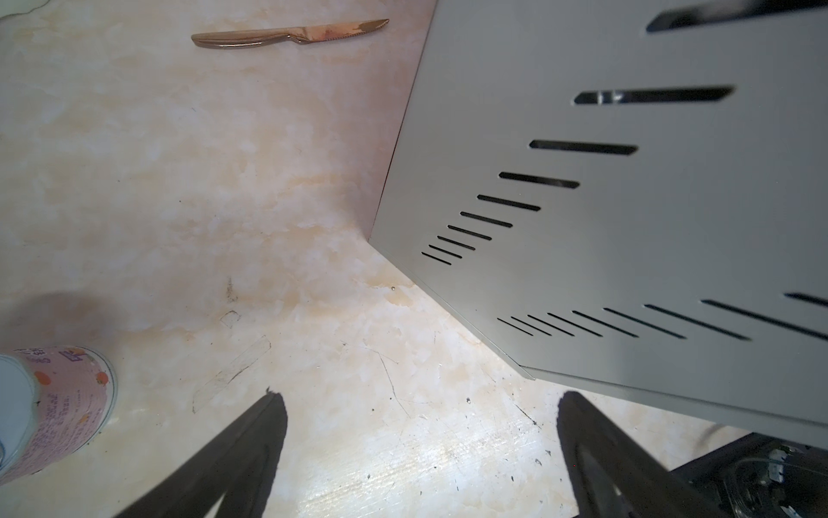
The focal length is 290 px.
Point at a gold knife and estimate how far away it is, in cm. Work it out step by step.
Pixel: (317, 33)
Edge pixels: (194, 43), (379, 28)
Apparent span = √((379 − 194)² + (43 − 28)²) = 186 px
Real span ≈ 20.0 cm
Distance from the camera = focal length × real span ÷ apparent span = 290 × 20.0 ÷ 186 = 31.2 cm
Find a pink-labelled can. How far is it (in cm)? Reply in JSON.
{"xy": [76, 396], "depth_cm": 18.7}
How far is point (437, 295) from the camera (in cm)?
27.7
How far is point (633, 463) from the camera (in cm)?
6.5
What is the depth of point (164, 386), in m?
0.226
